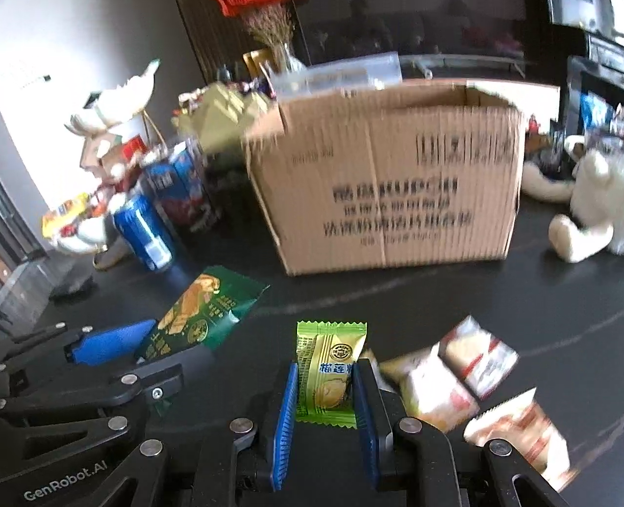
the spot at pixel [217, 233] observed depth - 43.6 cm
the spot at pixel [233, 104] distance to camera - 45.0 cm
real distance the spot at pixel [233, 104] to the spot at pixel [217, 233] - 21.9 cm
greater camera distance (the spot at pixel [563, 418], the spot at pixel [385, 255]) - the spot at pixel [385, 255]
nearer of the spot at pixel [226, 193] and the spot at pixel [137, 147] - the spot at pixel [226, 193]
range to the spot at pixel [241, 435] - 7.0 cm
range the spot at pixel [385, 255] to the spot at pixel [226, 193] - 24.4 cm
